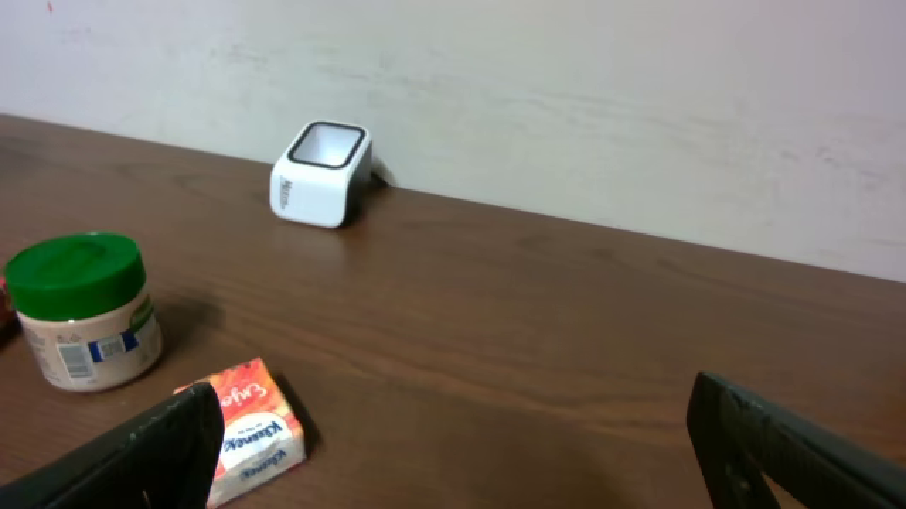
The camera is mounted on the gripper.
How far away along the pointing direction is the small jar at pixel (77, 276) from the gripper fingertips? Tell me briefly. Still 15.4 cm.
The packet at pixel (262, 450): still ahead of the fingertips after they advance 6.7 cm in the direction they face? True or false? true
left or right for the packet at pixel (262, 450)
Tell me briefly. I'm going with left.
My hand camera: how far up or down to the packet at pixel (262, 450) from my aim? Tell me briefly. 12.1 cm down relative to the gripper axis.
Lateral shift needed to align the end effector with the small jar at pixel (77, 276)? Tell me briefly. Looks like 21.0 cm left.
